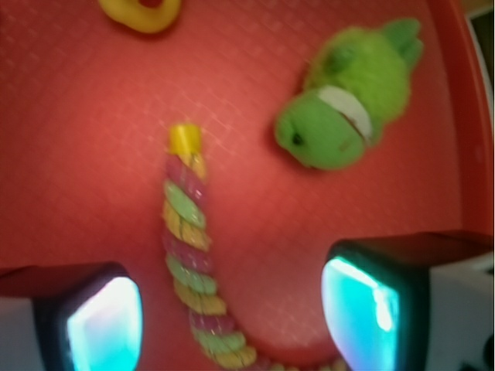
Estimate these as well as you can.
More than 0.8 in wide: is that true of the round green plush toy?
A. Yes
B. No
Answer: A
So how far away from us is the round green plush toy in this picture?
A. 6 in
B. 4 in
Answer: B
